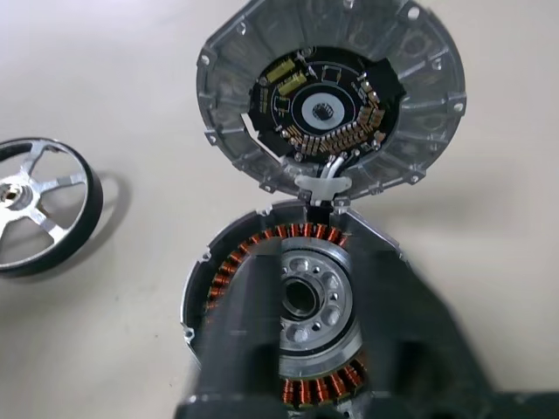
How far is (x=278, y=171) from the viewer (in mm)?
152

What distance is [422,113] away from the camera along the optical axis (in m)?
0.118

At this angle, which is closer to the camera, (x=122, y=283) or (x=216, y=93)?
(x=216, y=93)

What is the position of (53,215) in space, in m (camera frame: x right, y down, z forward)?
(-0.139, 0.005, 0.213)

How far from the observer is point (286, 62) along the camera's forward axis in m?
0.116

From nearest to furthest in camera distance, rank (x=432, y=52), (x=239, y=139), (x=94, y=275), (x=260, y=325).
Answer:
(x=260, y=325), (x=432, y=52), (x=239, y=139), (x=94, y=275)

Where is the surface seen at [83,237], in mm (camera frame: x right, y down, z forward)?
(-110, 17, 196)

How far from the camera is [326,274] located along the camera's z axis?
14.6 centimetres

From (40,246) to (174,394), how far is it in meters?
0.121

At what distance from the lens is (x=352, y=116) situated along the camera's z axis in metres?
0.128

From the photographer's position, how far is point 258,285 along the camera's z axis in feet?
0.253

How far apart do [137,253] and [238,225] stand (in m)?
0.081

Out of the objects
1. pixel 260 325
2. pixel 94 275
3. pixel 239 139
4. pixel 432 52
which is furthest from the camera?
pixel 94 275

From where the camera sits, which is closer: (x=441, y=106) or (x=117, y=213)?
(x=441, y=106)

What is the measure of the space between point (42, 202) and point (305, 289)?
182 millimetres

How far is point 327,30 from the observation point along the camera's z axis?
0.105m

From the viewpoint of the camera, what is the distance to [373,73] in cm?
11.3

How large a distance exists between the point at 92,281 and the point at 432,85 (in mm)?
185

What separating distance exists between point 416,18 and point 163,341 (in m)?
0.159

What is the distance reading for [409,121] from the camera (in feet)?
0.398

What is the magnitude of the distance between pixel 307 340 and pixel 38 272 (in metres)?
0.155

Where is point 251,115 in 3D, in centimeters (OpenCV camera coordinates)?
(-0.9, -3.7, 13.6)
